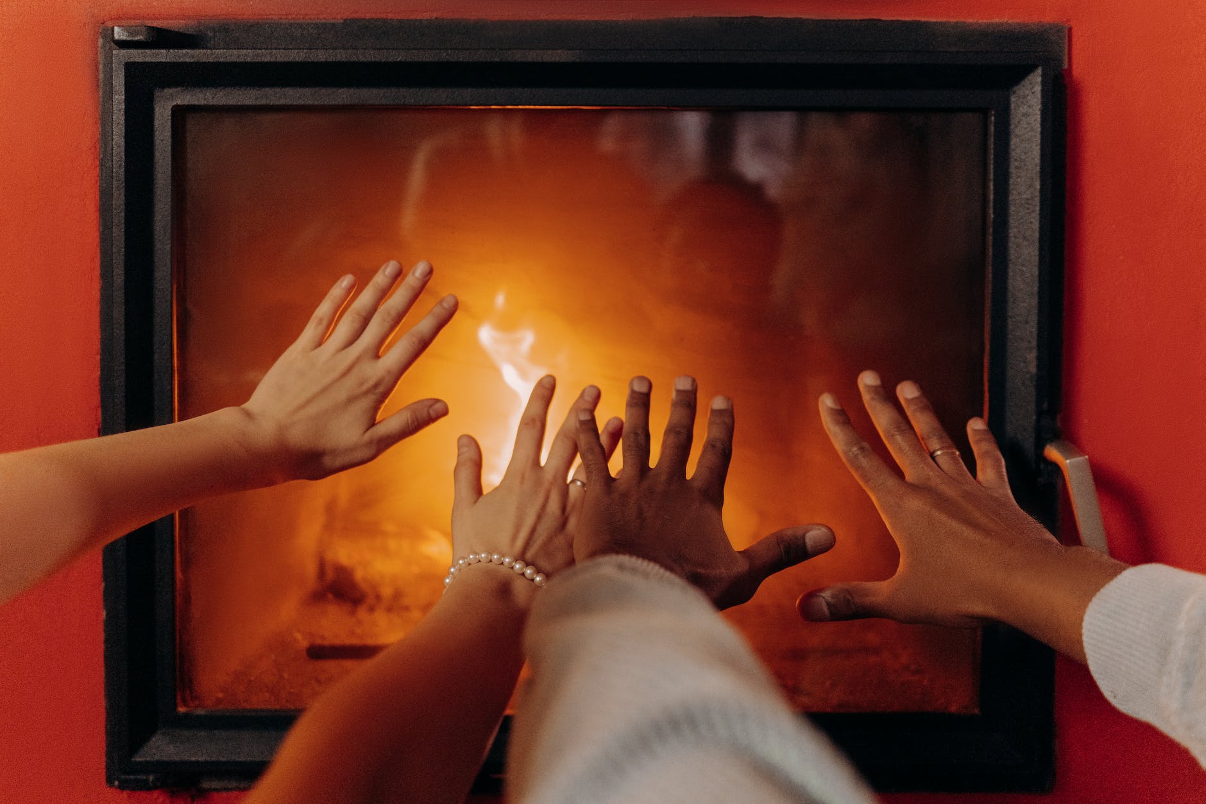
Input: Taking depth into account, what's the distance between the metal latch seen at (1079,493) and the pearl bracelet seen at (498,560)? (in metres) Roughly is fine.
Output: Roughly 0.42 m.
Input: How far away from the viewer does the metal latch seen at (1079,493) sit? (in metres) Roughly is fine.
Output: Roughly 0.58 m.
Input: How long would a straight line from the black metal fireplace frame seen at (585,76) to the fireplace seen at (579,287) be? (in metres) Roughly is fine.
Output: Roughly 0.16 m.
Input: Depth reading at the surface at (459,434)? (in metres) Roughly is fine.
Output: Roughly 0.65 m.
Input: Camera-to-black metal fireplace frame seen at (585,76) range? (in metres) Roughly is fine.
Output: Roughly 0.60 m.
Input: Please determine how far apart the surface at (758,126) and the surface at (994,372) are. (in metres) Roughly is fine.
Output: Roughly 0.26 m.
